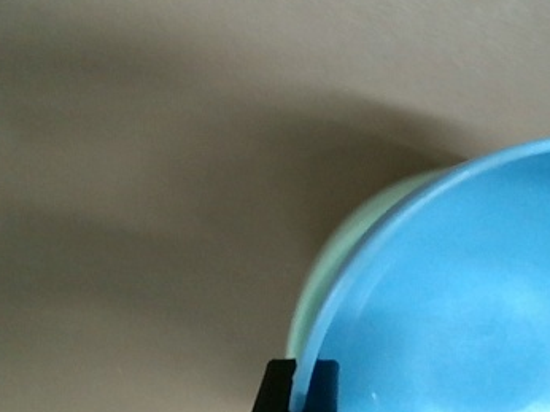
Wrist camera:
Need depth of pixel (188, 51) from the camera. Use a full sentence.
The camera is separated from pixel (188, 51) by 8.8 in.
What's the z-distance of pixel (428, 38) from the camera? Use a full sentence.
From the lens, pixel (428, 38) is about 8.9 in away.
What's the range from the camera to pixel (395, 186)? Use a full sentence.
The distance between the camera and pixel (395, 186) comes out to 9.2 in.
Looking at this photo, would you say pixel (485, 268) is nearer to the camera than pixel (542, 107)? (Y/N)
Y
